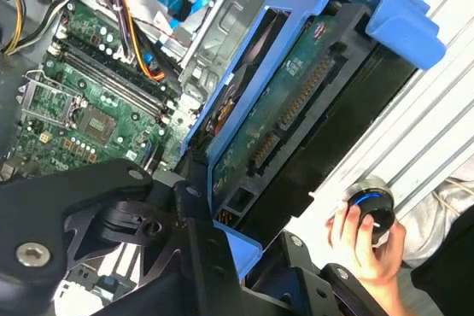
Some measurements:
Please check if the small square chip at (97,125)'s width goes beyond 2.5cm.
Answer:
Yes
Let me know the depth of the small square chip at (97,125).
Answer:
0.443m
